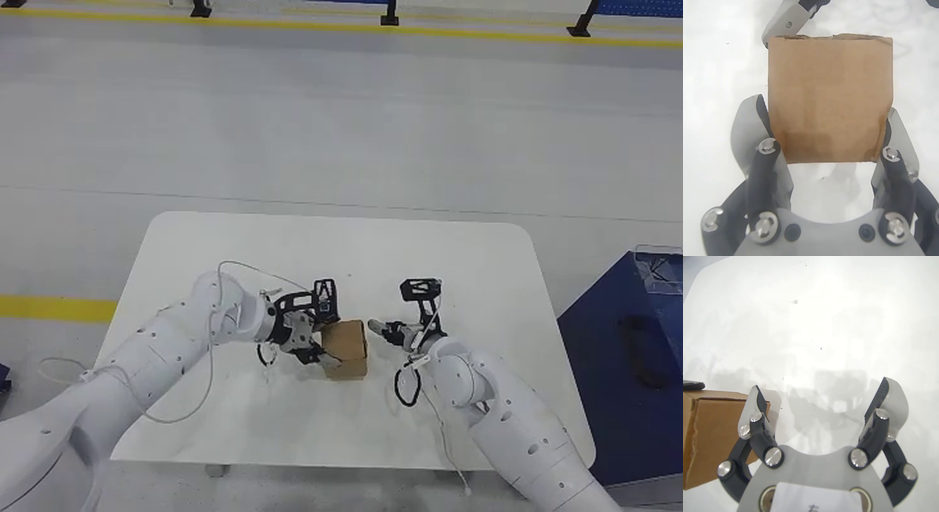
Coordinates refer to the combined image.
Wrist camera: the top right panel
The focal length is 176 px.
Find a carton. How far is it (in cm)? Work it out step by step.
Location: (830, 93)
Opposite edges: (830, 36), (831, 162)
Span in the image = √((831 − 830)² + (162 − 36)²) = 126 px
True span ≈ 8.5 cm
Depth = focal length × true span / span in the image = 176 × 8.5 / 126 = 11.9 cm
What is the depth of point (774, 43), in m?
0.115
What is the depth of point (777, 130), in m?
0.115
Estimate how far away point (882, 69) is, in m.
0.119
